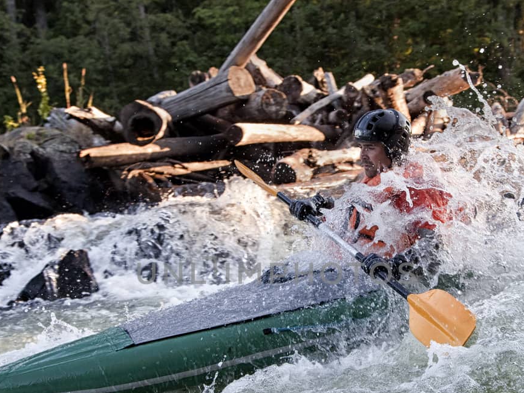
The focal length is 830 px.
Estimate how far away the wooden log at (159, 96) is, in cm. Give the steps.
Endpoints: (149, 102), (175, 90)
Real size ~ 33.4 cm
Apparent size = sqrt((175 - 149)**2 + (102 - 90)**2) = 29 px
Distance = focal length * real size / apparent size = 830 * 33.4 / 29 = 955.9 cm
